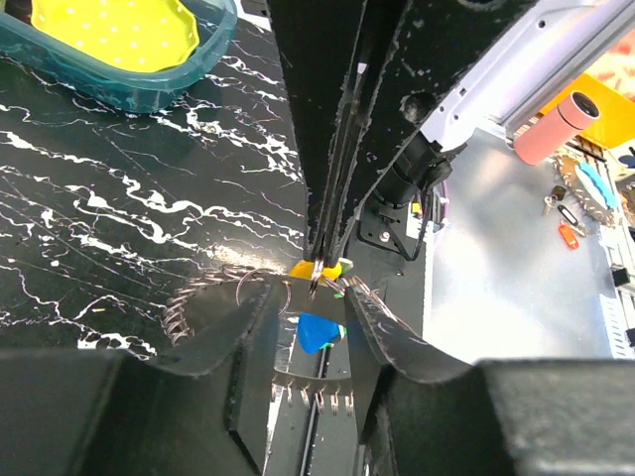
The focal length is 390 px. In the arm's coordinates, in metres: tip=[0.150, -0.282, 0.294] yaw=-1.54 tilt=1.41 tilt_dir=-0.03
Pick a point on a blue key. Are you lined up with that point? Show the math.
Blue key: pixel (319, 330)
Going straight down, the gripper lands at: (299, 307)
Gap right in the picture ~ 0.016 m
Gap up in the picture ~ -0.002 m
Picture right, in the arm's axes = (cos(yaw), sin(yaw)) = (cos(-1.54), sin(-1.54)) = (0.031, -1.000)
Picture up, in the arm's axes = (-sin(yaw), cos(yaw)) = (1.000, 0.031)
Move = gap right * picture right + gap up * picture up = 0.016 * (0.031, -1.000) + (-0.002) * (1.000, 0.031) = (-0.002, -0.016) m
Goal = tip + move = (0.150, -0.282) + (-0.002, -0.016) = (0.148, -0.298) m
Distance to move = sqrt((-0.002)**2 + (-0.016)**2) = 0.016 m
Lined up (within 0.02 m)? 0.016 < 0.02, so yes
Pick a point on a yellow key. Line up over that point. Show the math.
Yellow key: pixel (316, 269)
Going straight down, the gripper lands at: (299, 307)
Gap right in the picture ~ 0.000 m
Gap up in the picture ~ 0.009 m
Picture right, in the arm's axes = (cos(yaw), sin(yaw)) = (cos(-1.54), sin(-1.54)) = (0.031, -1.000)
Picture up, in the arm's axes = (-sin(yaw), cos(yaw)) = (1.000, 0.031)
Move = gap right * picture right + gap up * picture up = 0.000 * (0.031, -1.000) + 0.009 * (1.000, 0.031) = (0.009, 0.000) m
Goal = tip + move = (0.150, -0.282) + (0.009, 0.000) = (0.159, -0.282) m
Distance to move = sqrt(0.009**2 + 0.000**2) = 0.009 m
Lined up before the move (within 0.02 m)? 0.009 < 0.02, so yes
